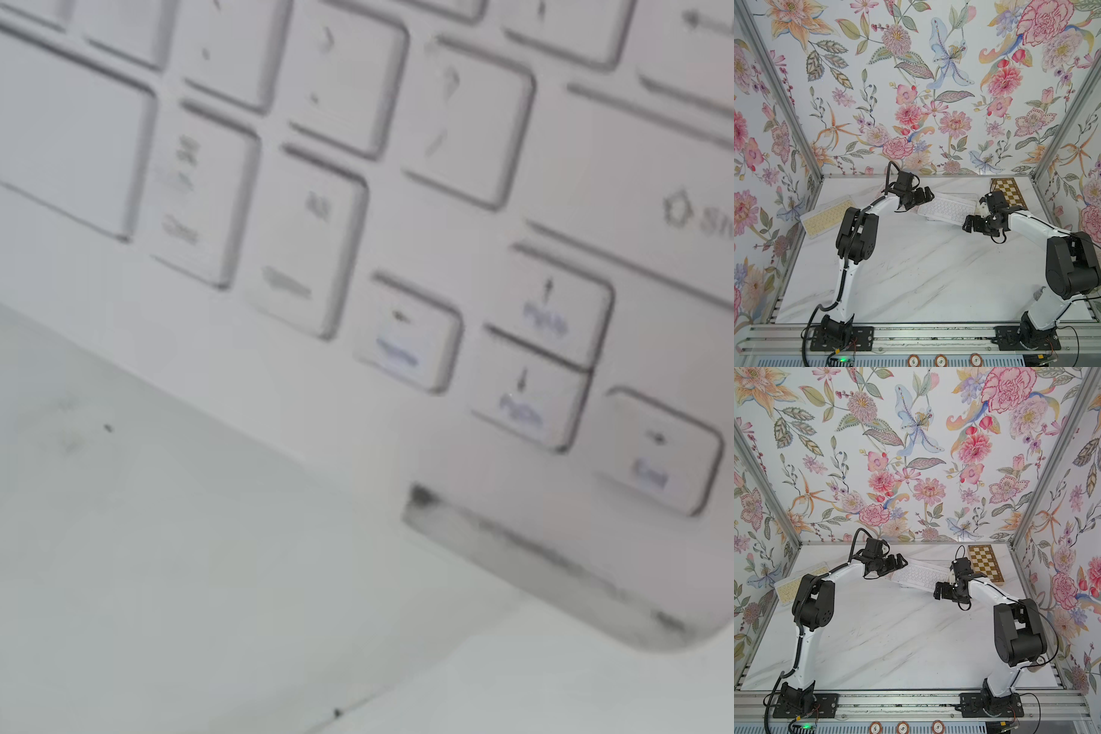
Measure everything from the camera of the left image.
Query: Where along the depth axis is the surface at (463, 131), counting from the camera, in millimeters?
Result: 117 millimeters
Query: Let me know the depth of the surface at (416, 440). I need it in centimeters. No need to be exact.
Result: 12 centimeters
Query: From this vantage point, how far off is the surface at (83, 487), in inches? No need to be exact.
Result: 9 inches
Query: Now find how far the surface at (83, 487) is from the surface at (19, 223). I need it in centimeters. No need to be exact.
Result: 7 centimeters
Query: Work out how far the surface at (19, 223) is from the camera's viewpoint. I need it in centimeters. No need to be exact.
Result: 16 centimeters
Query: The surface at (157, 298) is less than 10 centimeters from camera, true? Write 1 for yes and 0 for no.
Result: 0
